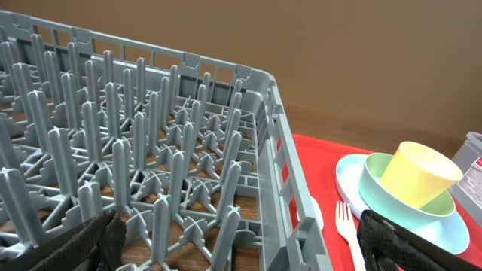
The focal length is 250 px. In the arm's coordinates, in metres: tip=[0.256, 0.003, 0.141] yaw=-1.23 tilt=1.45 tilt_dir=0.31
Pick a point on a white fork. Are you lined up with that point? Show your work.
White fork: at (345, 224)
Where the gripper would land if it went straight down: below the picture
Offset right in the picture: about 0.171 m
Offset up in the picture: about 0.136 m
Picture right, in the arm's axes = (cos(yaw), sin(yaw)) = (cos(-1.23), sin(-1.23)) = (0.334, -0.942)
Picture up, in the arm's axes = (-sin(yaw), cos(yaw)) = (0.942, 0.334)
Move = offset right * picture right + offset up * picture up = 0.171 * (0.334, -0.942) + 0.136 * (0.942, 0.334) = (0.185, -0.116) m
Target = tip + move = (0.256, 0.003) + (0.185, -0.116) = (0.441, -0.113) m
Distance to move = sqrt(0.185^2 + (-0.116)^2) = 0.218 m
Lined up (within 0.02 m)? 0.218 >= 0.02, so no
